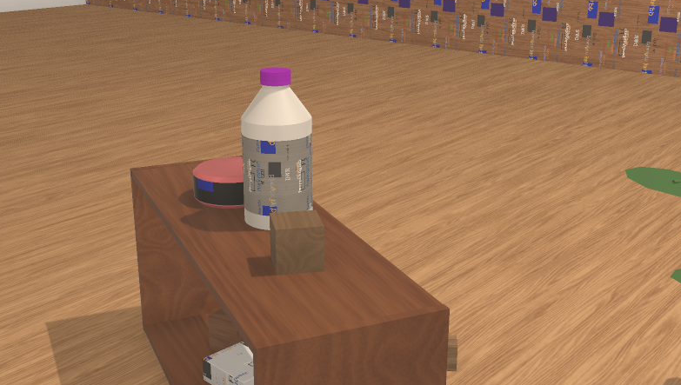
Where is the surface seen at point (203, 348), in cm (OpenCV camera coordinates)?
(-16.9, 19.2, 104.0)

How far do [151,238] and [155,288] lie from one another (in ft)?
0.23

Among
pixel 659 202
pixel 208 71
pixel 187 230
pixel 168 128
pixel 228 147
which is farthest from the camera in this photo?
pixel 208 71

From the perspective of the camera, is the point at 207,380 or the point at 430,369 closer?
the point at 430,369

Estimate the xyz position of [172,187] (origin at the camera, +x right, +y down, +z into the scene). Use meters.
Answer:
(-0.192, -0.006, 0.971)

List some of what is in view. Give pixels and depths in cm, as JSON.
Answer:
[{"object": "can", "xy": [219, 182], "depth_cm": 89.0}, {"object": "block", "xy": [297, 242], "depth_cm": 73.4}, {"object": "bottle", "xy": [276, 150], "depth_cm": 81.6}]

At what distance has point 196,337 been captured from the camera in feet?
3.50

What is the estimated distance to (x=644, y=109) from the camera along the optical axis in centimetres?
231.7

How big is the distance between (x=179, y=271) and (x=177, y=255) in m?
0.02

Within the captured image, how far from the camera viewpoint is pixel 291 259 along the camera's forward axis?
2.422ft

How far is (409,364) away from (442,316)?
47 millimetres

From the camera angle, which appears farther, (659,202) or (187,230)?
(659,202)

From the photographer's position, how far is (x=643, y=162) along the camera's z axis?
183.5 centimetres

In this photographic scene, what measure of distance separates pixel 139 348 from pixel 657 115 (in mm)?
1676

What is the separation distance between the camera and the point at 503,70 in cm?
286.6

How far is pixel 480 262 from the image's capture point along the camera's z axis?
132.0cm

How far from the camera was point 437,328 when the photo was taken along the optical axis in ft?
2.23

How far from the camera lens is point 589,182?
5.579 ft
